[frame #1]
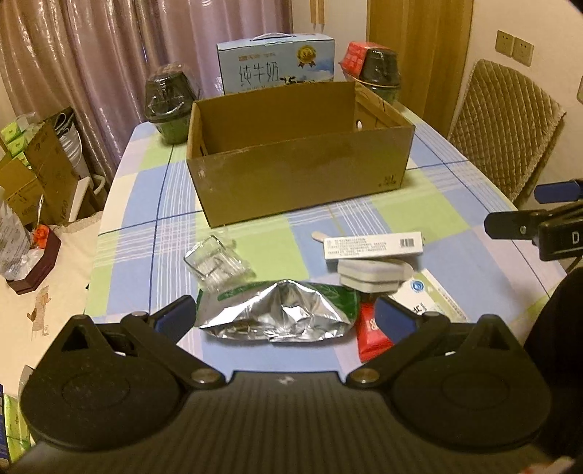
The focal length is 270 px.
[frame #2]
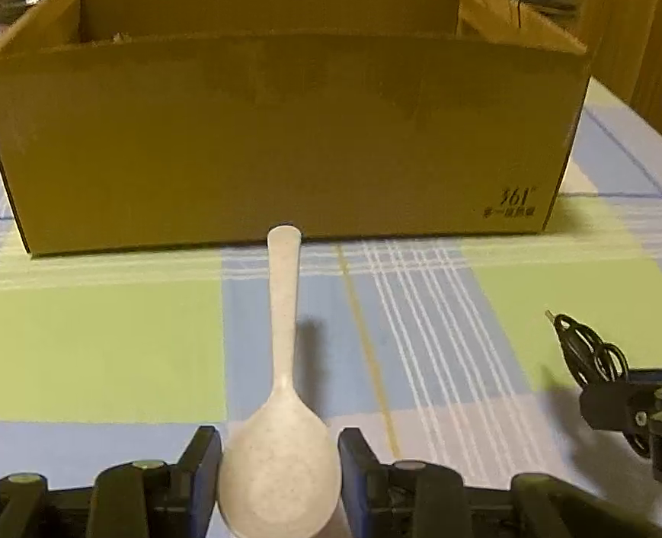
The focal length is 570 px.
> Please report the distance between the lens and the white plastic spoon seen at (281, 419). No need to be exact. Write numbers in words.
Sixteen centimetres.
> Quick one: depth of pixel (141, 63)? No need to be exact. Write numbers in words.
Twenty-five centimetres.
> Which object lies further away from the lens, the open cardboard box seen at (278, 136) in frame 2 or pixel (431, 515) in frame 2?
The open cardboard box seen at (278, 136) in frame 2.
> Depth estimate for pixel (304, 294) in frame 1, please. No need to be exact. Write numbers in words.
Twenty-eight centimetres.
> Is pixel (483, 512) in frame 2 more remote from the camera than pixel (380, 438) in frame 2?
No.
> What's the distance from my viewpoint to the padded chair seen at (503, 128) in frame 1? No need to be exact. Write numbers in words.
Sixty-nine centimetres.
